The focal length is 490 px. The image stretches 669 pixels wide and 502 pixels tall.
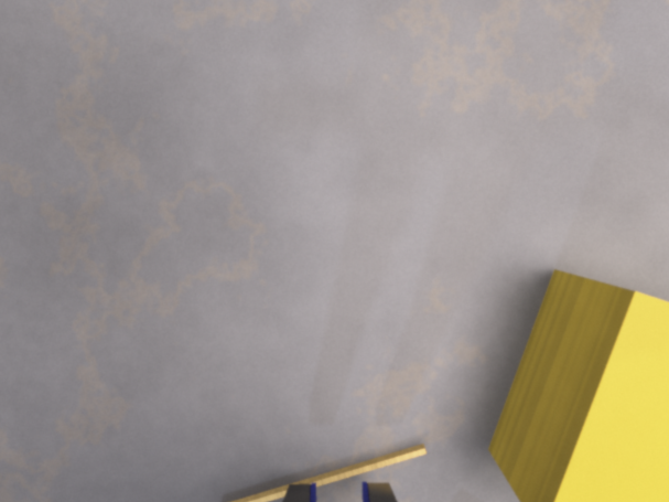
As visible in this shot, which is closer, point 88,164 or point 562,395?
point 562,395

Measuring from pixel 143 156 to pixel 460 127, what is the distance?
9.3 centimetres

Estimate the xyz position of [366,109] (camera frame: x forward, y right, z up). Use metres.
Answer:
(0.144, 0.009, 0.041)

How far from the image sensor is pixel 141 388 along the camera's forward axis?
152 mm

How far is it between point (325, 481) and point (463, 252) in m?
0.081

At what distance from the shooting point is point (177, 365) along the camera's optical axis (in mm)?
151

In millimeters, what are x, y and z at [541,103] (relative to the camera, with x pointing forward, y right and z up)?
(143, 60, 43)

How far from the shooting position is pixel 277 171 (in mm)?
146

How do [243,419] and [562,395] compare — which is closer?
[562,395]

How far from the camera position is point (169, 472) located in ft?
0.504

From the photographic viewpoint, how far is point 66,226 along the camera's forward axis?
14.8cm

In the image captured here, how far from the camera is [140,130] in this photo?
0.145 meters

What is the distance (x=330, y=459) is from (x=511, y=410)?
5.7 cm

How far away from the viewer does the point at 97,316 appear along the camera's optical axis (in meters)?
0.150

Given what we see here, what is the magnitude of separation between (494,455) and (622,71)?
0.384ft

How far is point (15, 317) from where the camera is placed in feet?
0.494

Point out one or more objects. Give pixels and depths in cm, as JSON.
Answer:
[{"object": "block", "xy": [599, 406], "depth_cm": 10.8}]

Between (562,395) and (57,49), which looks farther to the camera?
(57,49)
